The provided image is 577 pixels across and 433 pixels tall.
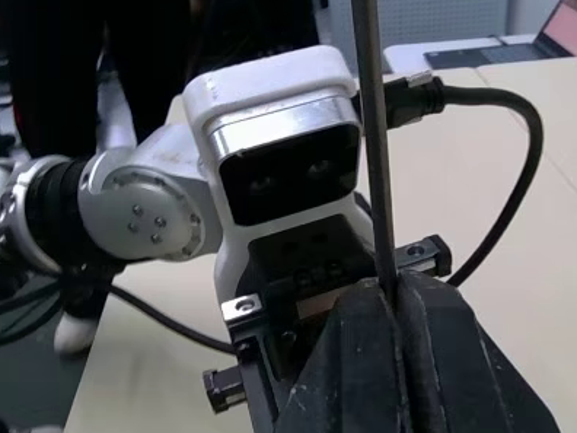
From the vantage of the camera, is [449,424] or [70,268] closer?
[449,424]

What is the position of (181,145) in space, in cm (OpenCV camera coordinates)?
(-4.9, -3.3, 27.2)

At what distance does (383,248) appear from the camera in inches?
3.78

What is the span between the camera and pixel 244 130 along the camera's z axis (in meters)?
0.149

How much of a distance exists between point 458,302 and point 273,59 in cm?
10.4

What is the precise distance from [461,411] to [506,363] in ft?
0.038

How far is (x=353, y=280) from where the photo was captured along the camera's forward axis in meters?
0.170

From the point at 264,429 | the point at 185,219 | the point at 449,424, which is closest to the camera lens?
the point at 449,424

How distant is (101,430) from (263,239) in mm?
204

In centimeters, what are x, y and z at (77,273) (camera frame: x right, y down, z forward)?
(-11.1, 3.1, 31.1)

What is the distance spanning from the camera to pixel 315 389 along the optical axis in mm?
67

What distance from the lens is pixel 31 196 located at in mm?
299

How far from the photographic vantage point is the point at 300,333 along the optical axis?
168 millimetres

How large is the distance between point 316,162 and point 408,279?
0.078 metres

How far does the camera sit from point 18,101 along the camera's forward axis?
1023 millimetres

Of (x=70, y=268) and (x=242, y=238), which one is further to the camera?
(x=70, y=268)

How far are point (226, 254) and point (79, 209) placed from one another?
4.78 inches

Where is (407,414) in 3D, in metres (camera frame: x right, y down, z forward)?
(0.013, 0.022, 0.062)

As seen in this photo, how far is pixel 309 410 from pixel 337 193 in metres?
0.118

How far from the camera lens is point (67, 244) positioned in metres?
0.295

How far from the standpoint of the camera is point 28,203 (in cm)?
29.9

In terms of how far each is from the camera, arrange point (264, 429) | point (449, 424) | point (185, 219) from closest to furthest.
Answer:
point (449, 424)
point (264, 429)
point (185, 219)
